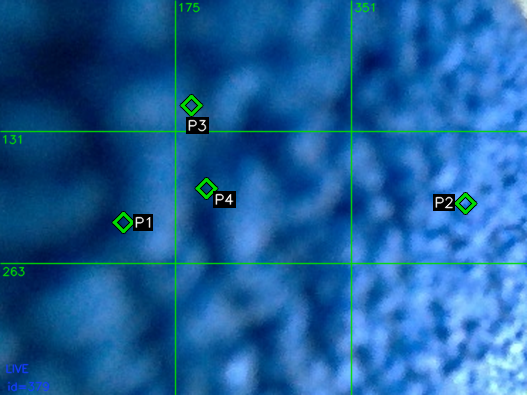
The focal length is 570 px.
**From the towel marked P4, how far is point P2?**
0.029 m

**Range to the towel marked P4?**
0.051 m

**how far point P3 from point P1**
0.012 m

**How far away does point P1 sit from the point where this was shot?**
0.050 m

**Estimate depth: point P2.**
0.061 m

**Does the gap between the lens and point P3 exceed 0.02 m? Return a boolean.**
true

